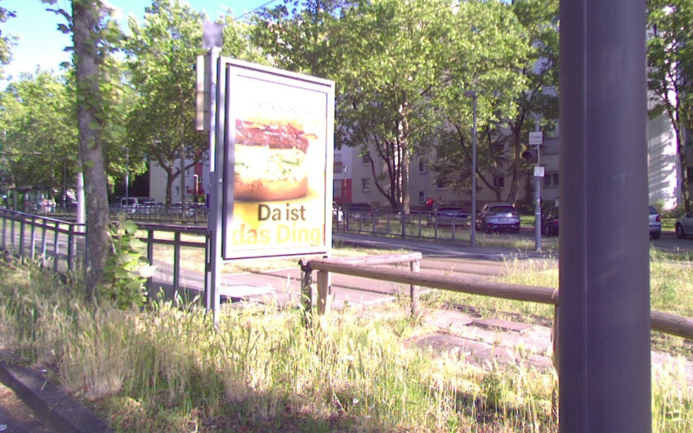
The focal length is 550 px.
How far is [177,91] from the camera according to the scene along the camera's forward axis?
34.8 m

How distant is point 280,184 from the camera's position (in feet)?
19.3

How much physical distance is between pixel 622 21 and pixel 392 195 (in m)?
42.3

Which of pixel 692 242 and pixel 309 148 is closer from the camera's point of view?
pixel 309 148

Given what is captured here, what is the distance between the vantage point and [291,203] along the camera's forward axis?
5964 mm

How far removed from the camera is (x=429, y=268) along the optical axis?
11.6 meters

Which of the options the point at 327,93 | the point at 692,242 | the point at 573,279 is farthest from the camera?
the point at 692,242

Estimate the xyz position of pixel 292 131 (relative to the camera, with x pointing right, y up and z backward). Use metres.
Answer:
(-0.58, 0.90, -5.95)

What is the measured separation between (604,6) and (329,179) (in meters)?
4.54

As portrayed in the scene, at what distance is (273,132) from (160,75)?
85.8 feet

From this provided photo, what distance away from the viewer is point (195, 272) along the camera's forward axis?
1113 centimetres

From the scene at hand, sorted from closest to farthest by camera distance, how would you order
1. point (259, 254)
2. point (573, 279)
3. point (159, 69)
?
point (259, 254) → point (573, 279) → point (159, 69)

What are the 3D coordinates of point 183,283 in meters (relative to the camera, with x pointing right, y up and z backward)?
(-2.66, -1.06, -9.43)

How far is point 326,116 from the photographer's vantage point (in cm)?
626

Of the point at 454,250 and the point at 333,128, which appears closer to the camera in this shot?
the point at 333,128

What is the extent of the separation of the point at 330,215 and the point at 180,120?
27.6 metres

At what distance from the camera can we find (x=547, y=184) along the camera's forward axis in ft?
148

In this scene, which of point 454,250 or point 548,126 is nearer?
point 454,250

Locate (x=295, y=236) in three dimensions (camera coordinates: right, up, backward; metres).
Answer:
(-0.54, -0.21, -6.00)

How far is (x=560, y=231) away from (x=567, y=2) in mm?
22532

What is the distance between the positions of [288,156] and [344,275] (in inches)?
197

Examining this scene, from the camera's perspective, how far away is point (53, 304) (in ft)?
25.1

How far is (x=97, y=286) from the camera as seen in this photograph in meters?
7.82
